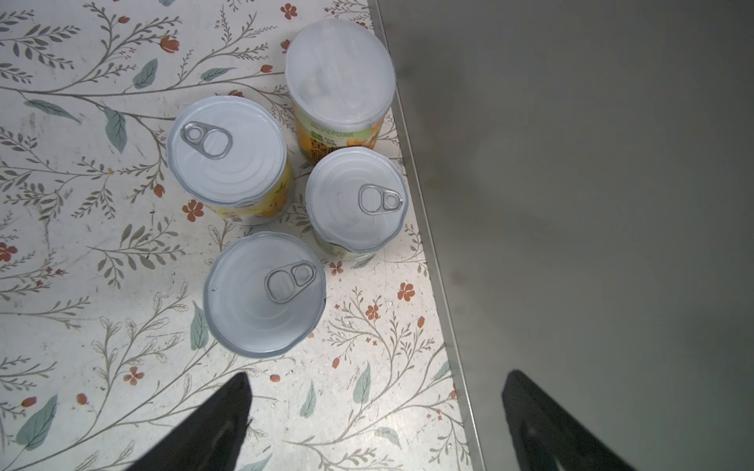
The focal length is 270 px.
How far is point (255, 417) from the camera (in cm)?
20.9
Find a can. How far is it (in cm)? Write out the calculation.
Position in the image: (229, 164)
Edge pixels: (196, 198), (274, 119)
Span in pixels = √((274 - 196)² + (198 - 119)²) = 111 px
Actual span ≈ 7.3 cm
Distance = focal length · actual span / span in pixels = 270 · 7.3 / 111 = 17.8 cm
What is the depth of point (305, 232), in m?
0.240
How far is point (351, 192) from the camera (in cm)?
19.3
